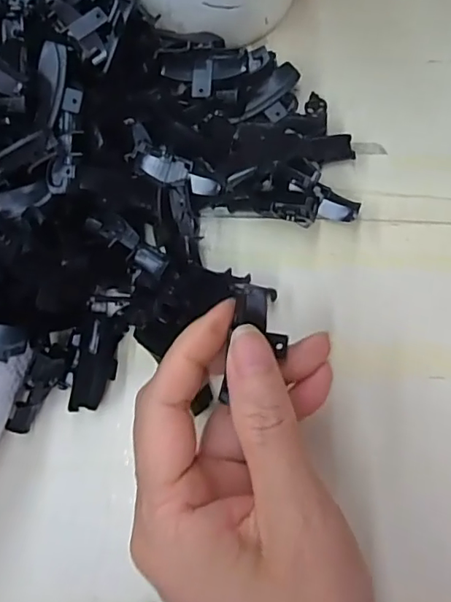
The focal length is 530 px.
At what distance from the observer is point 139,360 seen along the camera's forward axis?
0.250m

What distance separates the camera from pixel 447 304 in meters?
0.248

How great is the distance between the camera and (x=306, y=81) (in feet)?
0.816

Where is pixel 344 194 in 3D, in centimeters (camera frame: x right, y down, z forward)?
(5.6, -5.5, 25.1)

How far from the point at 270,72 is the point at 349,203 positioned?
0.237 feet

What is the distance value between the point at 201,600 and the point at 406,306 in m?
0.144

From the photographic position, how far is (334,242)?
0.251 m

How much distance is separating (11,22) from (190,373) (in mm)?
166

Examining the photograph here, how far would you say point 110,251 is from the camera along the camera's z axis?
0.215 metres

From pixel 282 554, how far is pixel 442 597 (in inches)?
4.91

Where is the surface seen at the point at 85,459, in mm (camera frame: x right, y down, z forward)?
(-63, 65, 254)

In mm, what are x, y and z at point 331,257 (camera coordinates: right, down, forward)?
(49, -25, 252)

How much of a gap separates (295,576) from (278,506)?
1.7cm

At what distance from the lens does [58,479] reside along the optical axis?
255mm

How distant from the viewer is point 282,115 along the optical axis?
23.6cm

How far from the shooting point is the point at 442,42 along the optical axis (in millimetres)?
249

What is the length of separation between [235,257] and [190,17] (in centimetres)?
11.4

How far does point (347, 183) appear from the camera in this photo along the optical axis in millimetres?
250
